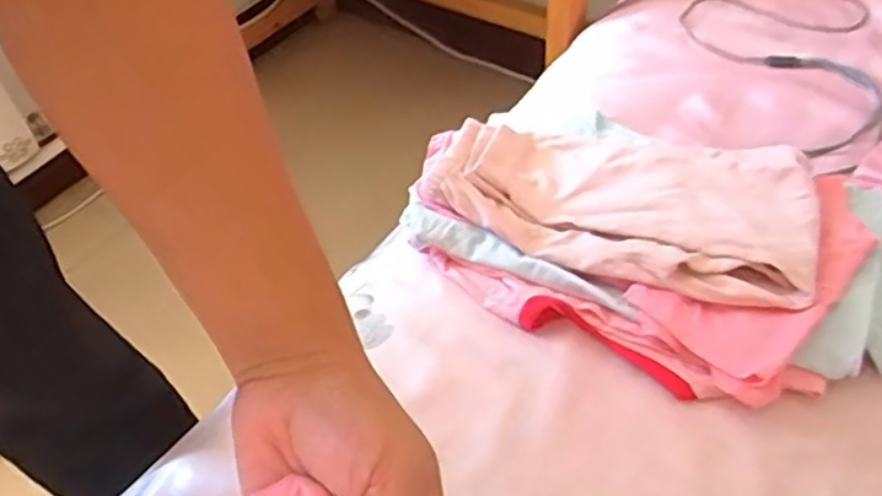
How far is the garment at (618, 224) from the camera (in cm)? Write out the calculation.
Endpoints: (418, 190), (819, 231)
True size: about 35.6 cm
Size in the image = sqrt((819 - 418)^2 + (231 - 190)^2) = 403 px
Focal length: about 750 px
Distance from the camera = focal length * true size / size in the image = 750 * 35.6 / 403 = 66.3 cm
